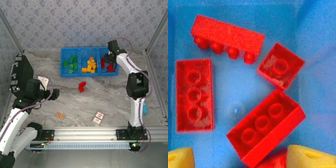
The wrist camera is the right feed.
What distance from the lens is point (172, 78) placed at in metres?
0.200

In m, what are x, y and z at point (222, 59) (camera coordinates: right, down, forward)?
(-0.030, -0.025, 0.209)

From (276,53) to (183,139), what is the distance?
12.1cm

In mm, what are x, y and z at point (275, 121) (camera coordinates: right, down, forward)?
(19, 31, 173)

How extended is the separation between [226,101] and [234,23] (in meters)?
0.081

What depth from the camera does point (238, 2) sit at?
0.693ft

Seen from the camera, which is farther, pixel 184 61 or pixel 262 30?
pixel 262 30

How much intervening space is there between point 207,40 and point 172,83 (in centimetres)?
5.7

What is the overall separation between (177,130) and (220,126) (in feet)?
0.141

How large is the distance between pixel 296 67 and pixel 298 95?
0.030 metres

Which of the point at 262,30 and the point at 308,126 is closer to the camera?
the point at 308,126

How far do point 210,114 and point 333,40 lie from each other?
11.4 centimetres

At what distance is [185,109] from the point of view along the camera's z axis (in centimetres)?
18.2

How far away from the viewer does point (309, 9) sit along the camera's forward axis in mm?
178

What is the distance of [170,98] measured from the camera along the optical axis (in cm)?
19.6

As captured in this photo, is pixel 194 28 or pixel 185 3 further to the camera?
pixel 185 3

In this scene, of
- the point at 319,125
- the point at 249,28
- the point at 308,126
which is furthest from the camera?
the point at 249,28

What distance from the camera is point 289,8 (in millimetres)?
215

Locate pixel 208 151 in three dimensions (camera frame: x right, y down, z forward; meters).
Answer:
(-0.042, 0.065, 0.200)

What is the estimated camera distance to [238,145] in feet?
0.589

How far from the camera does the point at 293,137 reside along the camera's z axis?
203 millimetres

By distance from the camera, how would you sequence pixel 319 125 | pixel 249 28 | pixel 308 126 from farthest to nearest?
pixel 249 28 > pixel 308 126 > pixel 319 125

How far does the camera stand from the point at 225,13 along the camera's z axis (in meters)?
0.213
